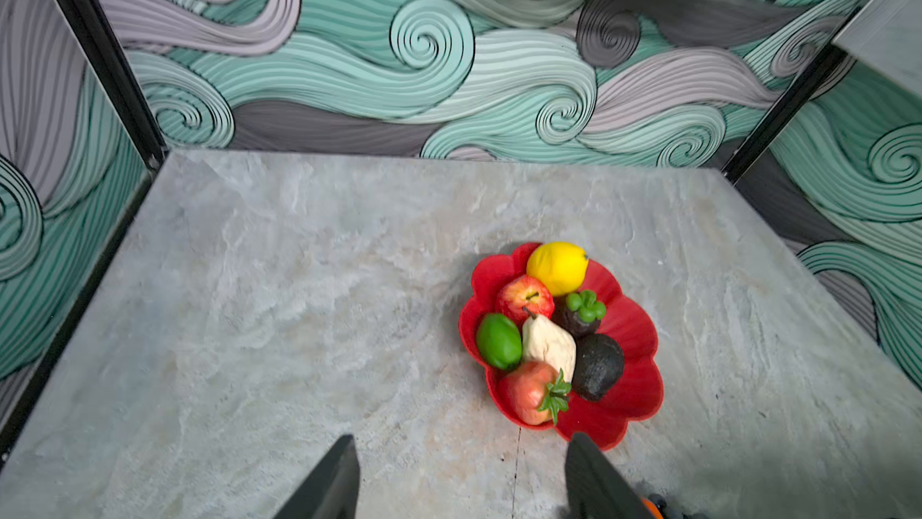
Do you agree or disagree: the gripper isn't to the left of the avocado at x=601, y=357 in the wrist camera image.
disagree

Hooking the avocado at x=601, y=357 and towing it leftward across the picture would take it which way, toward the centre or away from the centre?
toward the centre

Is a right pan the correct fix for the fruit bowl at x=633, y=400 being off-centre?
yes

